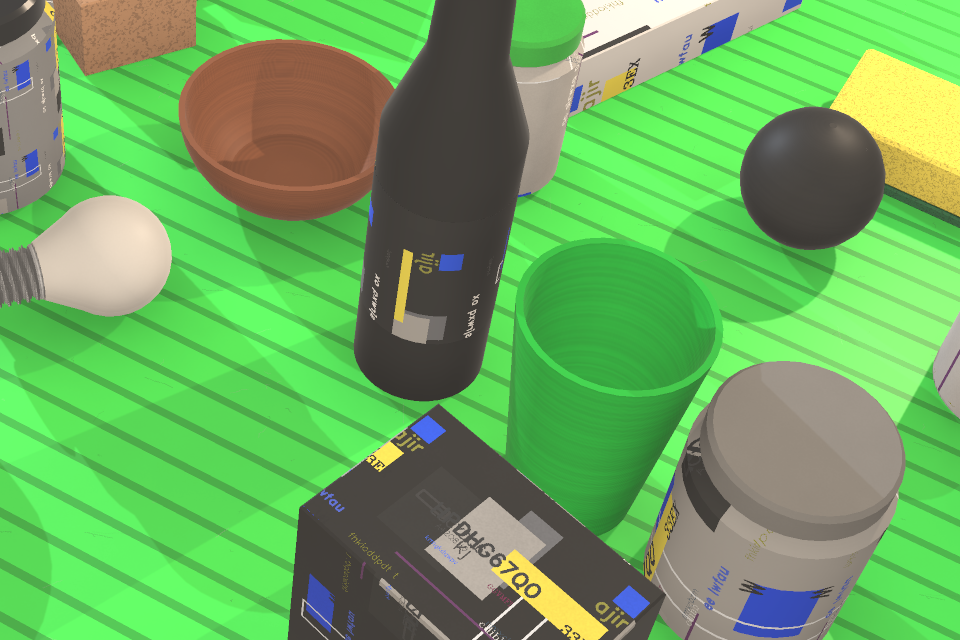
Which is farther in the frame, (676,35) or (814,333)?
(676,35)

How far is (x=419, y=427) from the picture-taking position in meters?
0.51

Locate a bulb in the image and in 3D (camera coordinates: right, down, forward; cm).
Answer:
(92,259), at (-16.7, -2.6, 69.7)

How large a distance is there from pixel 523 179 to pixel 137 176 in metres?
0.19

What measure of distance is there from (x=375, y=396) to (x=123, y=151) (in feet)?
0.64

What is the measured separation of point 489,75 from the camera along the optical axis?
607mm

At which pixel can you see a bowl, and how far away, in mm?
(285, 126), 823 mm

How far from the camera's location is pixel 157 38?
84.7cm

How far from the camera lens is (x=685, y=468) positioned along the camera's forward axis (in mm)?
619

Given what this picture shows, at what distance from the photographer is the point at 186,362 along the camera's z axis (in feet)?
2.38

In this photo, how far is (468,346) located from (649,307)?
89 millimetres

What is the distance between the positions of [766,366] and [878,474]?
6.0 cm

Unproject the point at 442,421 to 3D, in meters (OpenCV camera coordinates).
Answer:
(-0.012, 0.032, 0.517)

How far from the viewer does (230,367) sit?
2.381 ft

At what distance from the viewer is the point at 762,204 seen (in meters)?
0.79

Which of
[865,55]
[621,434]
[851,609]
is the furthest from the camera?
[865,55]

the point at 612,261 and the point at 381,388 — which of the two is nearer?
the point at 612,261

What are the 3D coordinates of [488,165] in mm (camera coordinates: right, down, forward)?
(3, -60, 625)

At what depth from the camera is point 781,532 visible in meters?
0.59
